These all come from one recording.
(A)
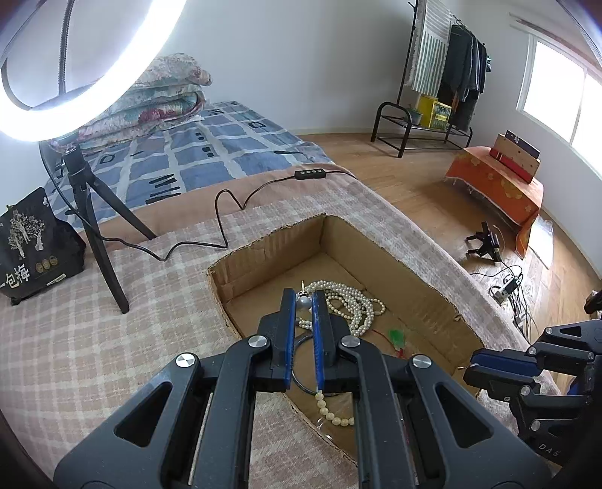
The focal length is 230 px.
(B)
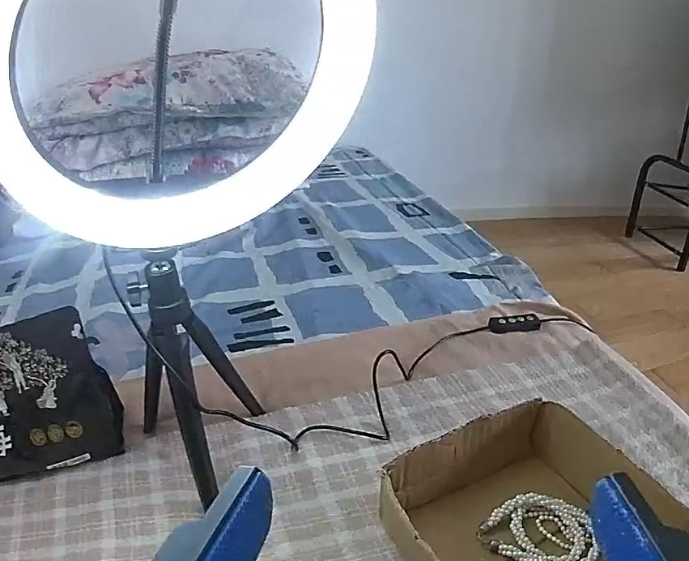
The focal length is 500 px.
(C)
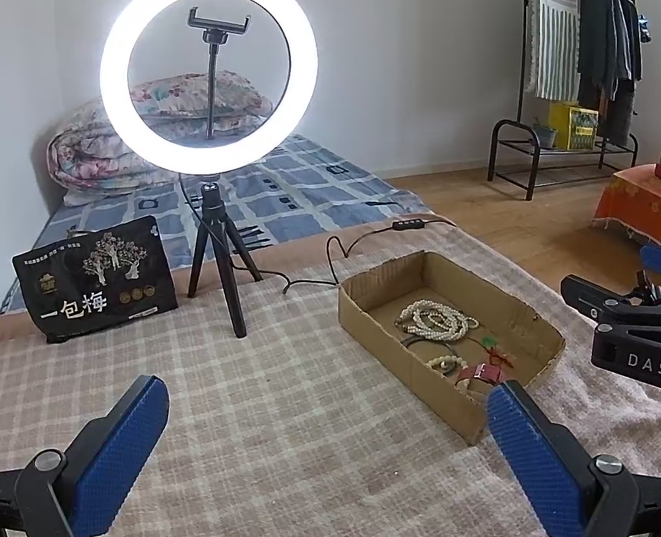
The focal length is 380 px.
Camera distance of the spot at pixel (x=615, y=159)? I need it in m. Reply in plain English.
The range from the camera to the spot at pixel (x=615, y=159) is 2.481 m.

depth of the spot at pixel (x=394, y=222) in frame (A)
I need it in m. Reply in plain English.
The spot at pixel (x=394, y=222) in frame (A) sits 0.383 m from the camera.

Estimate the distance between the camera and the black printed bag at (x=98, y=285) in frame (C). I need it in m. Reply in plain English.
By my estimate, the black printed bag at (x=98, y=285) in frame (C) is 0.483 m from the camera.

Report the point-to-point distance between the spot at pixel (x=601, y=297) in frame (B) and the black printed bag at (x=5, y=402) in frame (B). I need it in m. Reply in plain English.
The spot at pixel (x=601, y=297) in frame (B) and the black printed bag at (x=5, y=402) in frame (B) are 1.470 m apart.

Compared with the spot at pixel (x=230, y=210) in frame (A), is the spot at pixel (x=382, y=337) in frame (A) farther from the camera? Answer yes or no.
no

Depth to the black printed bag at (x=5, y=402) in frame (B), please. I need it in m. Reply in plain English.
The range from the camera to the black printed bag at (x=5, y=402) in frame (B) is 0.361 m.

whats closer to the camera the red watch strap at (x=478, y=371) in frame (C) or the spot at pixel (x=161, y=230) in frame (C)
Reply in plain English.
Out of the red watch strap at (x=478, y=371) in frame (C) and the spot at pixel (x=161, y=230) in frame (C), closest to the camera is the red watch strap at (x=478, y=371) in frame (C).

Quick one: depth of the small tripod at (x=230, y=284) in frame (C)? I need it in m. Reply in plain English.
The small tripod at (x=230, y=284) in frame (C) has a depth from the camera of 0.509 m.

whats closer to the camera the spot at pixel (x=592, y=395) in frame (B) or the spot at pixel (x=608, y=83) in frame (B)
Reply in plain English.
Between the spot at pixel (x=592, y=395) in frame (B) and the spot at pixel (x=608, y=83) in frame (B), the one closer to the camera is the spot at pixel (x=592, y=395) in frame (B).

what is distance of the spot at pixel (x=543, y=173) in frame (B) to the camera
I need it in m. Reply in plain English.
Looking through the camera, the spot at pixel (x=543, y=173) in frame (B) is about 1.852 m away.

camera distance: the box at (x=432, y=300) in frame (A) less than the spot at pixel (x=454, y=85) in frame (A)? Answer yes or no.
yes

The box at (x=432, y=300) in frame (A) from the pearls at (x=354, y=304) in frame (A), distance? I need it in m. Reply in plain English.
As the crow flies, the box at (x=432, y=300) in frame (A) to the pearls at (x=354, y=304) in frame (A) is 0.088 m.

